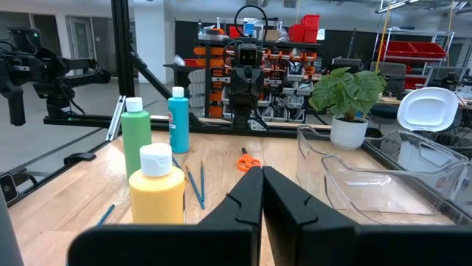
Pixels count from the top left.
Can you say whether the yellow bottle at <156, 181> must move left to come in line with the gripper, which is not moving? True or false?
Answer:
false
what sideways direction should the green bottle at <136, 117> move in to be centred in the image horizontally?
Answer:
right
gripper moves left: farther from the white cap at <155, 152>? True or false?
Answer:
false
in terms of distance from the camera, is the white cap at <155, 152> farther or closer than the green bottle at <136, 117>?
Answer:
closer
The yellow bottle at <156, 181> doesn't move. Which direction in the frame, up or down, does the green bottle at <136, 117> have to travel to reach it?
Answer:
down
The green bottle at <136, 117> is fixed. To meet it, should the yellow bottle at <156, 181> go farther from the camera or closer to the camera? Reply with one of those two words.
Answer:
farther
